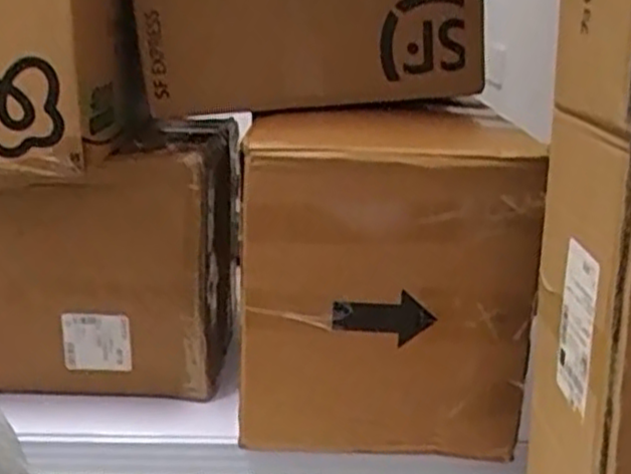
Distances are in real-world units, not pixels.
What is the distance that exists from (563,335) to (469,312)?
0.165m

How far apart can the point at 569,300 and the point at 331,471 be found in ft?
1.256

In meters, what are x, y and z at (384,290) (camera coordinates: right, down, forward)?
(0.071, 0.056, 0.784)

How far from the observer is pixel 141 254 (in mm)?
887

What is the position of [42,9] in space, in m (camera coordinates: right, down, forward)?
(-0.260, -0.217, 0.734)

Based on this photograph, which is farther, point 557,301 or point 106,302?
point 106,302

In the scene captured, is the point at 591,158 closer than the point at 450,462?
Yes

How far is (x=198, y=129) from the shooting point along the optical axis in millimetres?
894

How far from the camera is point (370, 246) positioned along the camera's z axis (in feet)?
2.545

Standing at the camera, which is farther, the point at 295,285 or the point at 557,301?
the point at 295,285

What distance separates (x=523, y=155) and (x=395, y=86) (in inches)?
8.35

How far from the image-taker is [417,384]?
31.87 inches

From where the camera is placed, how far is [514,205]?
762mm

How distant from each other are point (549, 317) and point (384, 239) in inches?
7.35

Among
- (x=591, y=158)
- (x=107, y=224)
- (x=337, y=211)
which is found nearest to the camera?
(x=591, y=158)

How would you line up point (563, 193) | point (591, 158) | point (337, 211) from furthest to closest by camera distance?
1. point (337, 211)
2. point (563, 193)
3. point (591, 158)

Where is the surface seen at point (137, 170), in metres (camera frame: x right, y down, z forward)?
(-0.200, -0.075, 0.859)

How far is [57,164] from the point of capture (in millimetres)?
771

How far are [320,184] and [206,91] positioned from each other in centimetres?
20.9

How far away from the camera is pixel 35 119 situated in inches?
30.02

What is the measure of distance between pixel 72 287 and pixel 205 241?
17.3 centimetres

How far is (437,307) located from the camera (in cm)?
78.8

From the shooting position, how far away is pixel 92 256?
2.957 feet
